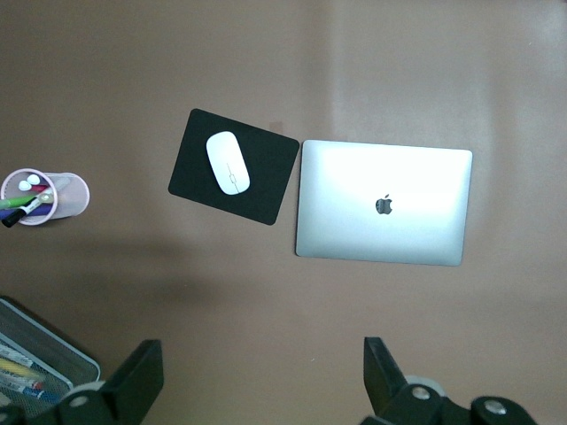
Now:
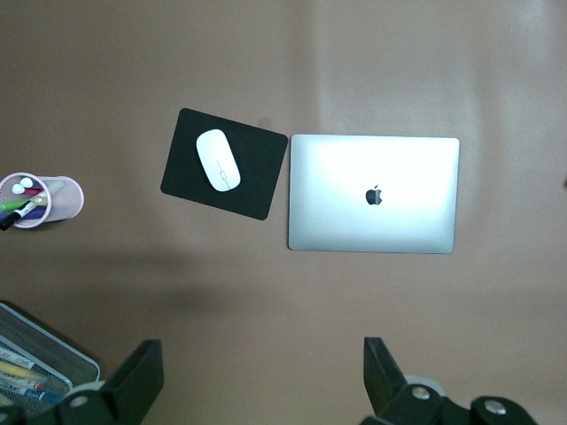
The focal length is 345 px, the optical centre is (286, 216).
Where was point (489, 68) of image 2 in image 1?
[505, 81]
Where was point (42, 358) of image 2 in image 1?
[42, 356]
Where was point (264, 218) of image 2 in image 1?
[272, 223]
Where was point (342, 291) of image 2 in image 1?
[347, 300]
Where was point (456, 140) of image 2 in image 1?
[469, 152]
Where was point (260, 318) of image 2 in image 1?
[264, 323]
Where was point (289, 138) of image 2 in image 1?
[300, 143]
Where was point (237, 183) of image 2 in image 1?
[247, 187]
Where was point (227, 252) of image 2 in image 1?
[233, 256]
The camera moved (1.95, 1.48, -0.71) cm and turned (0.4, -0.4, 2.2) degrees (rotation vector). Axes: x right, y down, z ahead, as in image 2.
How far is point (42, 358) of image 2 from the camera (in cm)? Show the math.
Match in image 1: (42, 356)
Lens distortion: small
Corrected for the turn = (42, 356) rotated by (-0.4, 0.4, -2.2) degrees = (50, 367)
Disparity in y = 367 - 358 = 9 px, too small to triangulate
Depth by eye: about 62.9 cm
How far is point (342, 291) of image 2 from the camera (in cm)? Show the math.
Match in image 1: (347, 300)
Lens distortion: small
Corrected for the turn = (347, 300) rotated by (-0.4, 0.4, -2.2) degrees = (353, 300)
Disparity in x = 353 - 342 = 11 px
Pixels from centre = 353 - 286 = 67 px
Depth = (focal length * move right - pixels from centre * move ahead) / disparity = (345 * 1.95 - 67 * (-0.71)) / 11 = (672.75 - (-47.57)) / 11 = 720.32 / 11 = 65.5 cm
